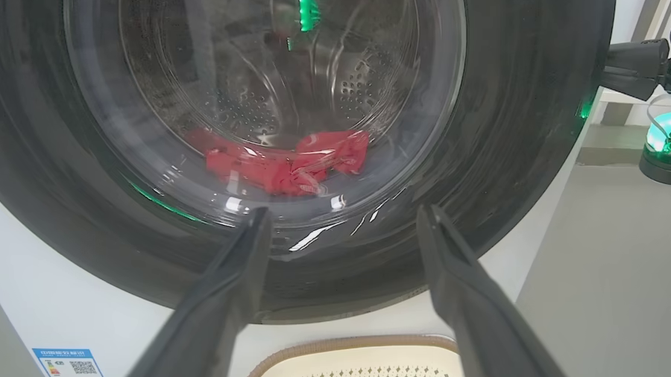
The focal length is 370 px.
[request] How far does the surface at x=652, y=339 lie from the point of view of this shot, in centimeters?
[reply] 63.2 cm
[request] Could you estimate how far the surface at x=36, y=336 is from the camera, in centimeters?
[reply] 40.7 cm
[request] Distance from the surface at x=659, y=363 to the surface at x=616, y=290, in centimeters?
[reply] 17.4 cm
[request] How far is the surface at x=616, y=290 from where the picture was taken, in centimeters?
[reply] 73.6 cm
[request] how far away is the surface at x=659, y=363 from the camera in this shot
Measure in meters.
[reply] 0.588 m
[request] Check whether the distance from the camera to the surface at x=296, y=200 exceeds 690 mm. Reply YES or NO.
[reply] NO
